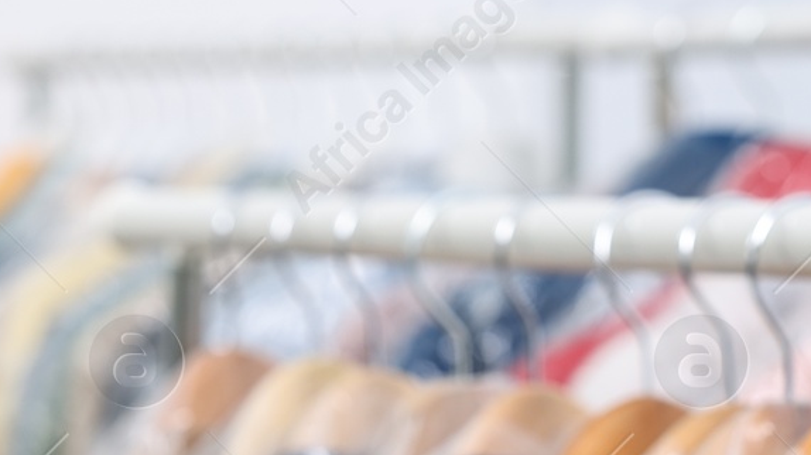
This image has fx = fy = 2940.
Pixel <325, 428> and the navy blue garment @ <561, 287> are 0.51 metres apart.
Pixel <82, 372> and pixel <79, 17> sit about 0.54 metres from each other.
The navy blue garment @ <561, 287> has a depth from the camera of 1.93 metres.
